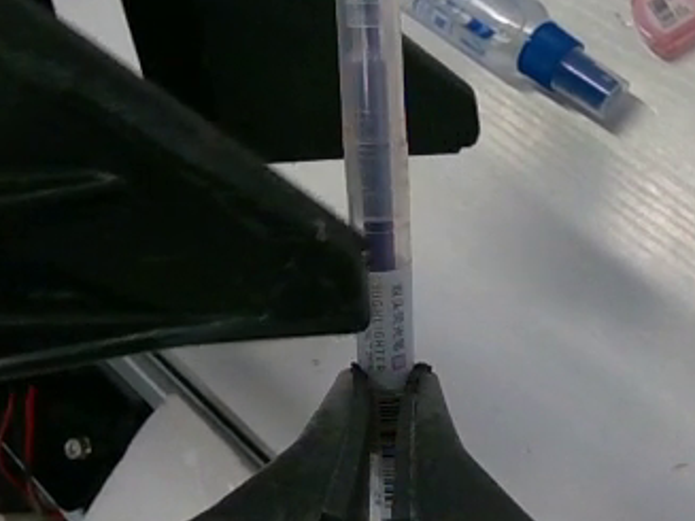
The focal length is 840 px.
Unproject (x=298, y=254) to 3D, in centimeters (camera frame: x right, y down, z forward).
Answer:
(-0.6, -0.1, 10.9)

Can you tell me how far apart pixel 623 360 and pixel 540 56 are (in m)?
0.121

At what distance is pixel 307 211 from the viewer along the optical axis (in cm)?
10.8

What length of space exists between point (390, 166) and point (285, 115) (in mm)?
61

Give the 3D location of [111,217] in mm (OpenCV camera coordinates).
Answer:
(-31, -5, 112)

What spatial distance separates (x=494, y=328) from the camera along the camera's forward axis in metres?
0.339

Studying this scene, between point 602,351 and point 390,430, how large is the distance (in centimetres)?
22.8

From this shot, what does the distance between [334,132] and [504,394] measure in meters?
0.183

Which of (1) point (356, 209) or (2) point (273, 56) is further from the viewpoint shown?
(2) point (273, 56)

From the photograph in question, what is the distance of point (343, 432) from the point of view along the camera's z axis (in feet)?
0.357

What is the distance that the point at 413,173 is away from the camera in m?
0.364

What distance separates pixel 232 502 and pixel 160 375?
0.339 metres

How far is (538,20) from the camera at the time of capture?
327 mm

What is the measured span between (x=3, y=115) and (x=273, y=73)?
82mm

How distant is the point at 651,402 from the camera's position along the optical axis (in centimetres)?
30.7

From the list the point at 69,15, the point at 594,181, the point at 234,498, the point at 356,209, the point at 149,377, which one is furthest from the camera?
the point at 69,15

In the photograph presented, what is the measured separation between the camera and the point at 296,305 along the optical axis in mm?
112

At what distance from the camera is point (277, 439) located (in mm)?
383

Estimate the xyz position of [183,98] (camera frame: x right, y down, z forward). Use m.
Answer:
(-0.037, -0.036, 0.194)

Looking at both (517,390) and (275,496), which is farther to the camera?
(517,390)

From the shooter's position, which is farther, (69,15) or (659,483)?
(69,15)

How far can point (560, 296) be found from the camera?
0.328m

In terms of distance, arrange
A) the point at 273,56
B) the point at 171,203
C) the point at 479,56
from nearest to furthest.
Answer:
1. the point at 171,203
2. the point at 273,56
3. the point at 479,56
